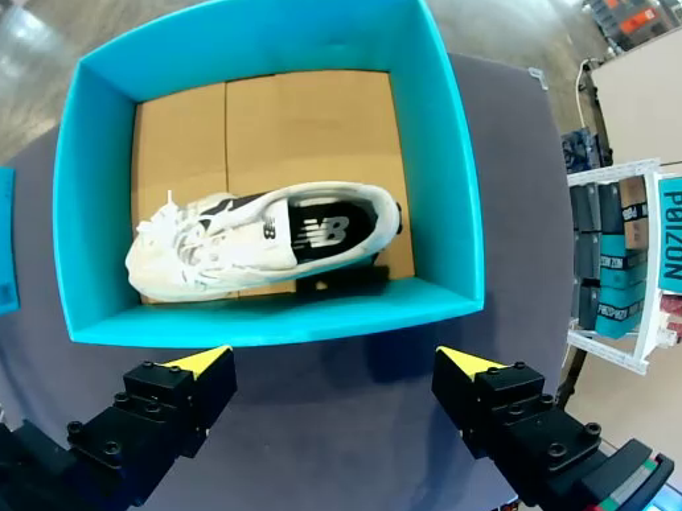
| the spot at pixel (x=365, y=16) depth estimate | 20 cm |
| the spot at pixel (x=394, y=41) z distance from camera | 24 cm |
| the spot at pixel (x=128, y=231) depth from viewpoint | 28 cm |
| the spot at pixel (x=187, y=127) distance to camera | 29 cm |
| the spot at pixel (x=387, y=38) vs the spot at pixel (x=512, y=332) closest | the spot at pixel (x=387, y=38) |
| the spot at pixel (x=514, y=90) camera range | 33 cm |
